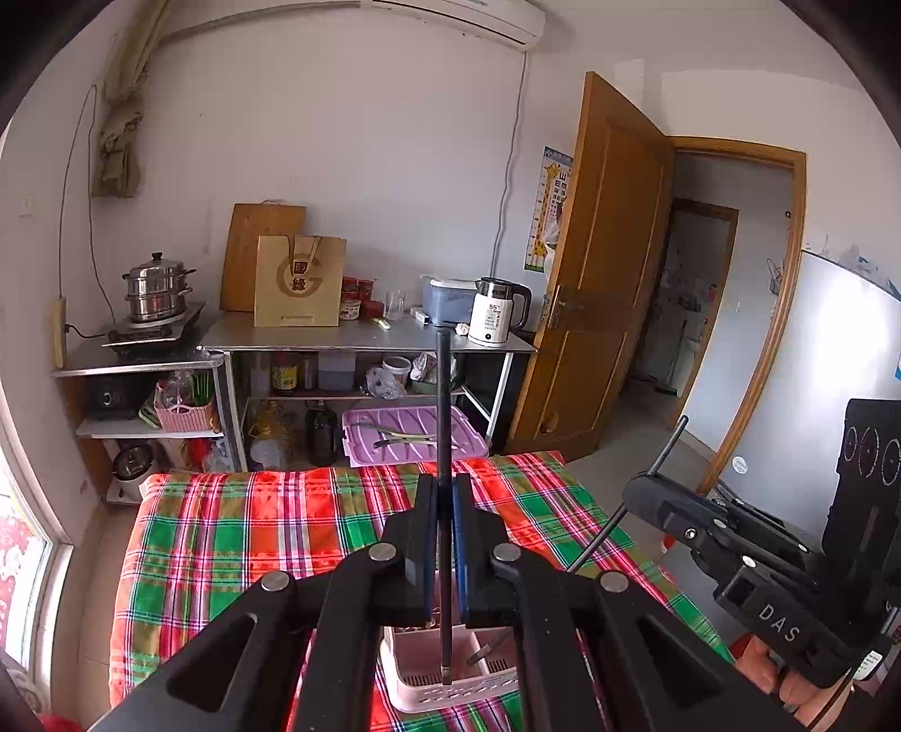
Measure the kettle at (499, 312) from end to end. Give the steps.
Physical size: about 23.8 cm
Edges: (495, 345), (505, 280)
Apparent size = sqrt((505 - 495)^2 + (345 - 280)^2) = 66 px
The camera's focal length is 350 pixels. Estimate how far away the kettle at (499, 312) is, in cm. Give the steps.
Distance = focal length * physical size / apparent size = 350 * 23.8 / 66 = 126.2 cm
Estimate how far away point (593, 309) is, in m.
1.419
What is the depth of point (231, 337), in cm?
94.4
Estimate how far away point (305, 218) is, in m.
1.185
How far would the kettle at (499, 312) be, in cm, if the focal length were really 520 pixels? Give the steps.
Distance = focal length * physical size / apparent size = 520 * 23.8 / 66 = 187.5 cm
